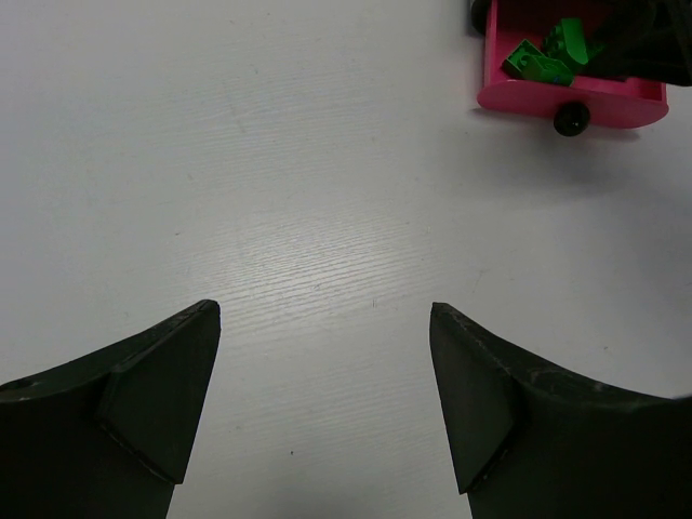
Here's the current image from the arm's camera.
<question>Which is further into the scene, the spot at (x=439, y=444) or the round knob seen at (x=571, y=117)?</question>
<answer>The round knob seen at (x=571, y=117)</answer>
<question>I'm trying to figure out if the spot at (x=266, y=294) or the spot at (x=103, y=497) is closer to the camera. Which?</question>
<answer>The spot at (x=103, y=497)</answer>
<question>The spot at (x=103, y=497) to the round knob seen at (x=571, y=117), how far? (Unit: cm)</question>
<answer>43.4 cm</answer>
<question>Compared with the spot at (x=76, y=72), is the spot at (x=662, y=31) farther from the camera? True or false?</question>
<answer>False</answer>
<question>What distance separates the spot at (x=582, y=231) from the camera? (Unit: cm)</question>
<answer>38.9 cm</answer>
<question>Estimate how far the spot at (x=266, y=294) lies from the spot at (x=398, y=182) in the physical scene. (Unit: cm)</question>
<answer>15.3 cm</answer>
<question>How far do you reckon the spot at (x=582, y=231) is from the spot at (x=662, y=31)? (Unit: cm)</question>
<answer>16.5 cm</answer>
<question>Roughly how far is the spot at (x=76, y=72) from the spot at (x=439, y=444) in the actual scene? (Unit: cm)</question>
<answer>44.4 cm</answer>
